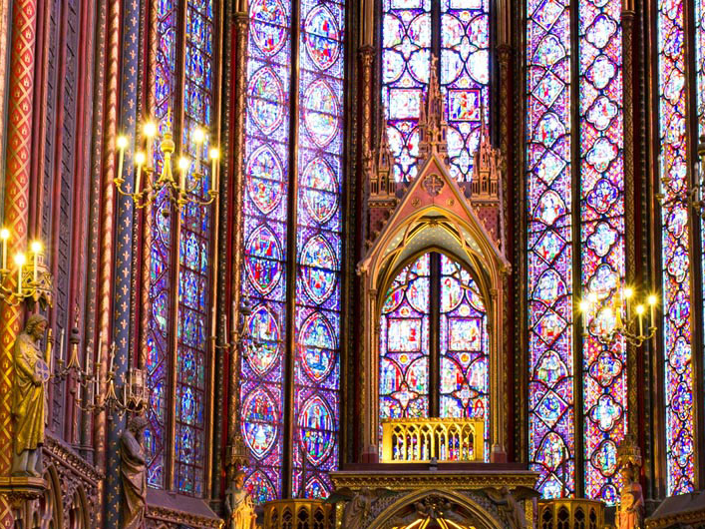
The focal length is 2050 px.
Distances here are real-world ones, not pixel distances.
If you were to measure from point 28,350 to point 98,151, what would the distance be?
594 centimetres

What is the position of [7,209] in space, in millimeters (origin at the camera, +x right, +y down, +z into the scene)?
(-3510, -564, 21017)

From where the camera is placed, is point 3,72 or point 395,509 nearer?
point 3,72

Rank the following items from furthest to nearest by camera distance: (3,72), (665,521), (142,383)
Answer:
(665,521) > (142,383) > (3,72)

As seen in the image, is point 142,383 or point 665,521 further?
point 665,521

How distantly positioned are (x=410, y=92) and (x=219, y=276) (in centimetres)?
535

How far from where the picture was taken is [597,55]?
114 ft

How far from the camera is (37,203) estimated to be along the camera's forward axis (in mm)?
21871

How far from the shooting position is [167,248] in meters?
30.5

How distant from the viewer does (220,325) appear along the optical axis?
32140 millimetres

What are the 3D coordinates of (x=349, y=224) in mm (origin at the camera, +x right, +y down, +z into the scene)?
(-48, -677, 34373)

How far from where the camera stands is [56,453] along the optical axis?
2238cm

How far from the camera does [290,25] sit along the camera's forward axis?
3469 cm

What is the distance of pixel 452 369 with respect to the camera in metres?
34.0

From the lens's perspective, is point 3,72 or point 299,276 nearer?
point 3,72

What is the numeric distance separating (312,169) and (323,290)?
80.9 inches

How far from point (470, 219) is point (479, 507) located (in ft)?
15.6

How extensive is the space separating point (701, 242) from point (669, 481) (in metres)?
4.14

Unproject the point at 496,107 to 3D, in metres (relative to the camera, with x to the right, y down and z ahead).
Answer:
(2.46, -2.69, 35.05)

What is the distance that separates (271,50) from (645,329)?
25.5 ft

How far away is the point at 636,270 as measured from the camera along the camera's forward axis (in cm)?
3303

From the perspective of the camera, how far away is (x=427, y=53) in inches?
1397

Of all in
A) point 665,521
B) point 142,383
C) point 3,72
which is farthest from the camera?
point 665,521
